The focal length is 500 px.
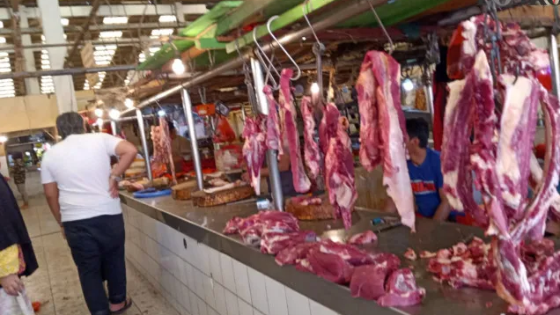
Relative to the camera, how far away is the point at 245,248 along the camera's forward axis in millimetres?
3004

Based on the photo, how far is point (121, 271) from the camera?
5.15 m

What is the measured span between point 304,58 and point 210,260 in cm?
186

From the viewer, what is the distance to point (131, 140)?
11378 millimetres

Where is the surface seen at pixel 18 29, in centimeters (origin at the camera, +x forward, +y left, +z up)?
(1167, 600, 294)

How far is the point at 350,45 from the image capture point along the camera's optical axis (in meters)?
3.86

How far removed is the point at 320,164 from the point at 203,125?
165 inches

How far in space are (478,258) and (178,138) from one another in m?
7.53

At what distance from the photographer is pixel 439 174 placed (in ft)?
12.4

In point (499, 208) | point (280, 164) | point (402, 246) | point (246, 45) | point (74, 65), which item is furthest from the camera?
point (74, 65)

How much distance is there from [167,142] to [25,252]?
2.92 metres

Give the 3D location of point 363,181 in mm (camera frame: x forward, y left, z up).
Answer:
(6030, -1001, -291)

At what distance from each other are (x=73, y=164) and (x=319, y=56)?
2997 millimetres

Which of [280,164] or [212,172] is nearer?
[280,164]

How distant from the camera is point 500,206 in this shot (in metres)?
1.62

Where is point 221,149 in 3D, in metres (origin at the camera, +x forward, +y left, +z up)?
(6.95, 0.81, 0.12)

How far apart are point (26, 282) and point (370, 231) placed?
238 inches

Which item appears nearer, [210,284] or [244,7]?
[244,7]

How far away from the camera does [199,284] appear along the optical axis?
409 cm

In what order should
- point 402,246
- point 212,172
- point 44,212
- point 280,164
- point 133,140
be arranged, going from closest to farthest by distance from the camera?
point 402,246
point 280,164
point 212,172
point 133,140
point 44,212

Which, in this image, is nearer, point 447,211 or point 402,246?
point 402,246

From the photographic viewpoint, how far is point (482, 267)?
1.89 meters

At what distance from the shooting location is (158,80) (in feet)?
16.9
